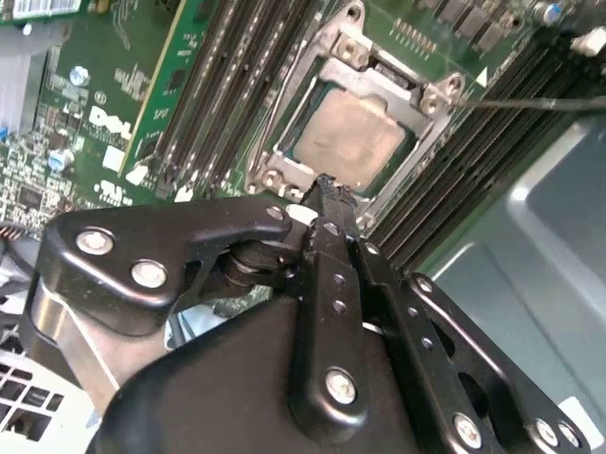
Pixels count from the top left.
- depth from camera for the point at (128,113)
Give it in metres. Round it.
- around 0.18 m
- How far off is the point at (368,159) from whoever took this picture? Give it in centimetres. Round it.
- around 18 cm
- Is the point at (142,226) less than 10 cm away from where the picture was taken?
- yes
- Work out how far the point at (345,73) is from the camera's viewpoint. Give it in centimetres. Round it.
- around 16 cm
